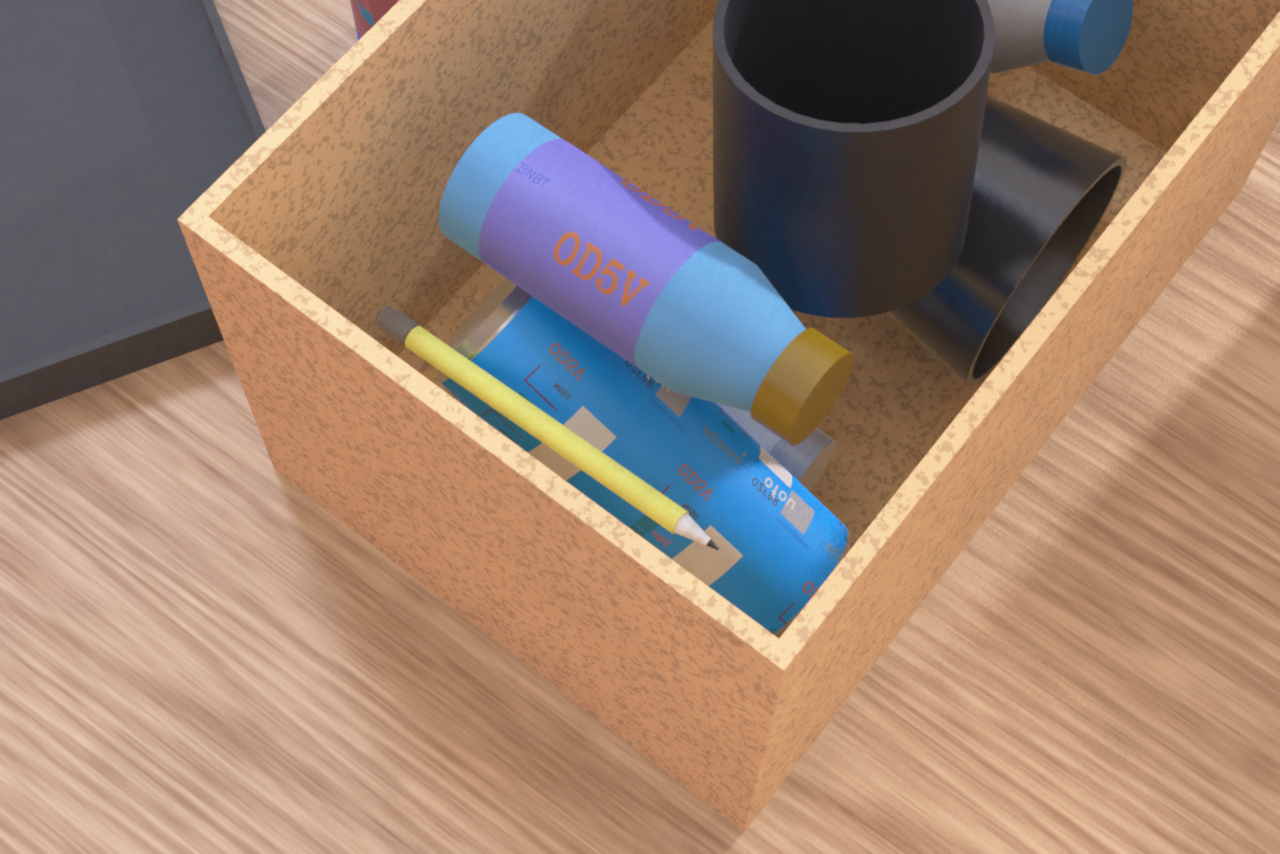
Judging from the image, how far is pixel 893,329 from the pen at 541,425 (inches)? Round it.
7 inches
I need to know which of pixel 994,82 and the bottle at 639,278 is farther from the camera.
Pixel 994,82
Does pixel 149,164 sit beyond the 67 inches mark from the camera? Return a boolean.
False
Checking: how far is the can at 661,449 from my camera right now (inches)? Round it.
24 inches
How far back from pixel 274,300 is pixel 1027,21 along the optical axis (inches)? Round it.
4 inches
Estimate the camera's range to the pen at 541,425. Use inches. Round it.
23 inches
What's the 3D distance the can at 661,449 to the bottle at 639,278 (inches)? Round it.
3 inches
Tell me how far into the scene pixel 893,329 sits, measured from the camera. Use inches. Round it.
28 inches
